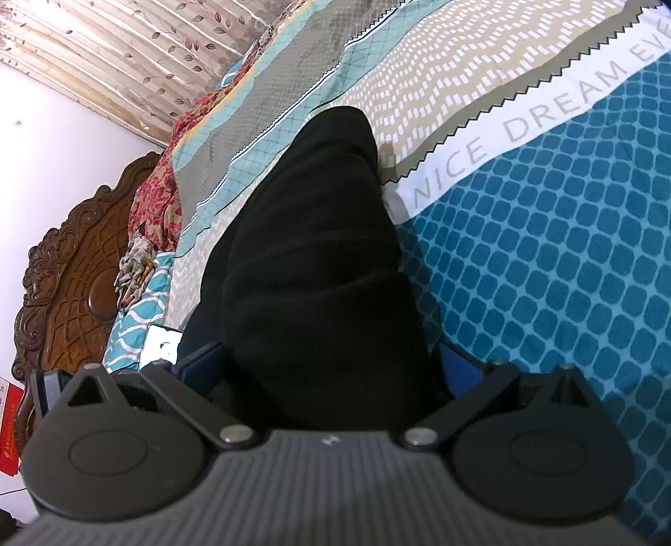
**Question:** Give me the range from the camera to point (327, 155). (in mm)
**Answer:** 200 millimeters.

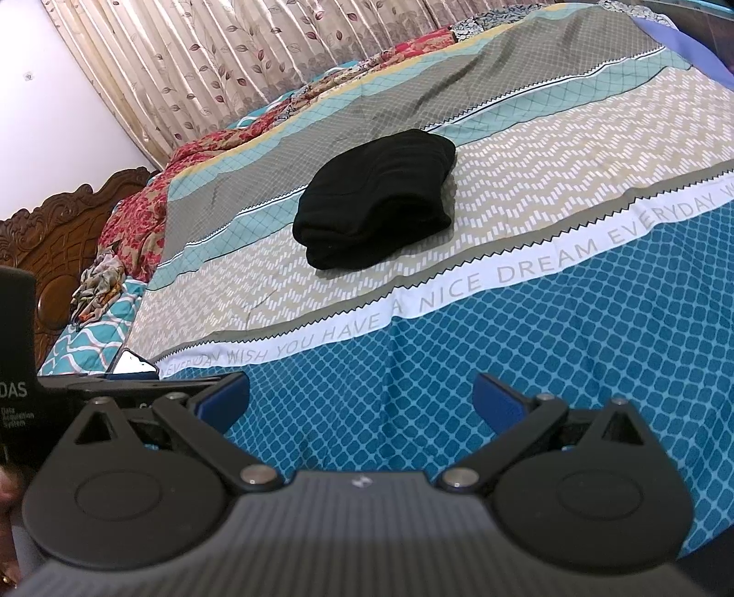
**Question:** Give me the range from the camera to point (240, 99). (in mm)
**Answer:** 1224 millimeters.

